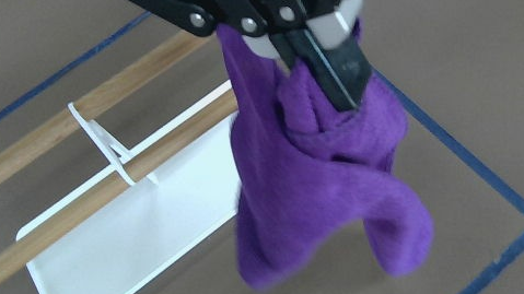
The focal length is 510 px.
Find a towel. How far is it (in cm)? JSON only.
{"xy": [314, 163], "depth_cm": 18.4}
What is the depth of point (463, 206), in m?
0.39
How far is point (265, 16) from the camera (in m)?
0.15
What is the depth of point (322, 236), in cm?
21.1
